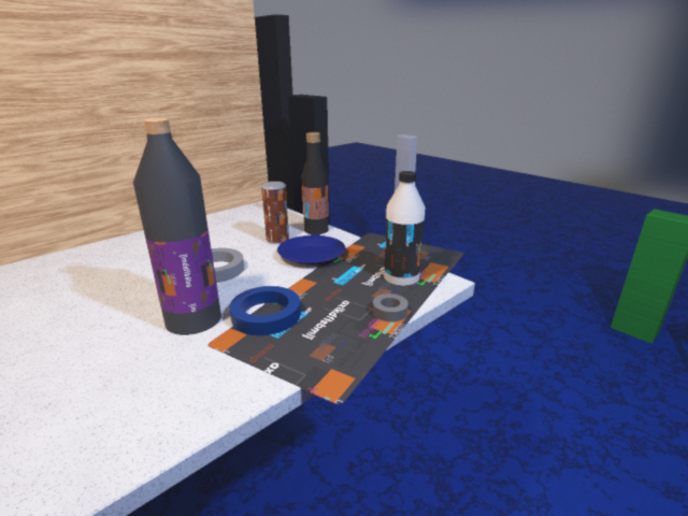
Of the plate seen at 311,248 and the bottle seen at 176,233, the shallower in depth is the bottle.
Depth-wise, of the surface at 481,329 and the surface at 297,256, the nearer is the surface at 297,256.
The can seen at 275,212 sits 92.4 cm from the camera.
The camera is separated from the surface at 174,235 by 57.8 cm.
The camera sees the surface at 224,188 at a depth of 115.6 cm.
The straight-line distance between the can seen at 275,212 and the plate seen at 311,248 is 11.1 cm.
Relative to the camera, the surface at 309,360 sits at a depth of 59.1 cm.
